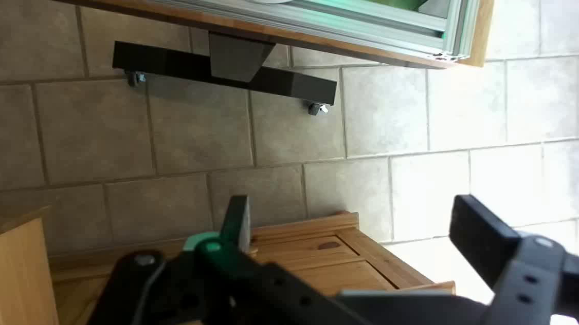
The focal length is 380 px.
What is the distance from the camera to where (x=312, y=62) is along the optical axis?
121.9 cm

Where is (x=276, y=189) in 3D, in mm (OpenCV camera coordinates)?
(-42, 88, 1237)

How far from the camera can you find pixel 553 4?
137.6 centimetres

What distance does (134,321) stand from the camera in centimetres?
8.5

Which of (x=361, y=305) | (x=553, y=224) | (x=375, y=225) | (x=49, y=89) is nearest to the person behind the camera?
(x=361, y=305)

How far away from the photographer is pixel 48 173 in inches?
43.15

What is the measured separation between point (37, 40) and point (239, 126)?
62.5cm

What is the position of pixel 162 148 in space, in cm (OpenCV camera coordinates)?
(-39.0, -4.4, 115.0)

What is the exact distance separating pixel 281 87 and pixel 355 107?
31.6 cm

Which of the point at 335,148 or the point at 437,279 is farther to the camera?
the point at 437,279

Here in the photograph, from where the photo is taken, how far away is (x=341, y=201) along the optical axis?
128.6 centimetres

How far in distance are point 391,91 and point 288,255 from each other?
67.3 cm

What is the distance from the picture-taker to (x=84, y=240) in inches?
44.37

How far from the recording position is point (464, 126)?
135.2cm

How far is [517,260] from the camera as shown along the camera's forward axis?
0.345 feet

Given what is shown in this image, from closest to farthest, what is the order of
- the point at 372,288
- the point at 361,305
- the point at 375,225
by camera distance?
the point at 361,305 → the point at 372,288 → the point at 375,225

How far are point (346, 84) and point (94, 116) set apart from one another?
0.786m

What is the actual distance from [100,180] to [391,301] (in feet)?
3.896

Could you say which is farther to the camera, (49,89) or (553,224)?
(553,224)

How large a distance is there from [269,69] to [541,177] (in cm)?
111.5

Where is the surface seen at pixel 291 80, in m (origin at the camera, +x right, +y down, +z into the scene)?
(0.006, -0.231, 1.063)

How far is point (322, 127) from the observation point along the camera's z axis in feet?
4.085
